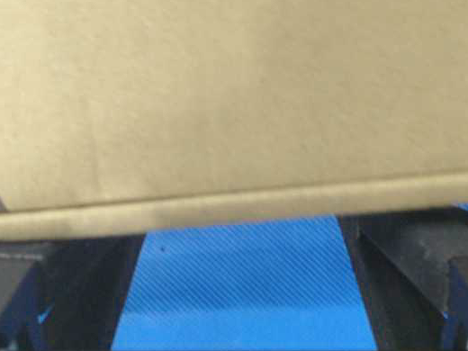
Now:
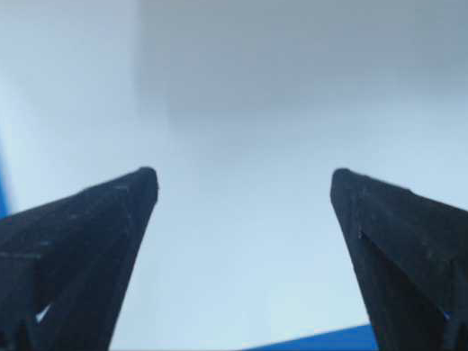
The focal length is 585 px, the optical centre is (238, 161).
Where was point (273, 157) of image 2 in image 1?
out of view
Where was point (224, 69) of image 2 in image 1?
out of view
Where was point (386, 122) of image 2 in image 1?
out of view
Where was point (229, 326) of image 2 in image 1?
out of view
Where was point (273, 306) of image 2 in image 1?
out of view
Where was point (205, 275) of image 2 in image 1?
out of view
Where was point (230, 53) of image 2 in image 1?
out of view
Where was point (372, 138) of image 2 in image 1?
out of view
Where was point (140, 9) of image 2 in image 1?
out of view
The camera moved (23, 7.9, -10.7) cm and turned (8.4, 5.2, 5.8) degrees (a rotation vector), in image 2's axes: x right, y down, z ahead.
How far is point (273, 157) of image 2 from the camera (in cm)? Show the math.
Match in image 1: out of view, so can't triangulate
Estimated depth ≈ 28.7 cm
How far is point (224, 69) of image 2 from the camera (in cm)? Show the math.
Match in image 1: out of view, so can't triangulate
Estimated depth ≈ 27.7 cm
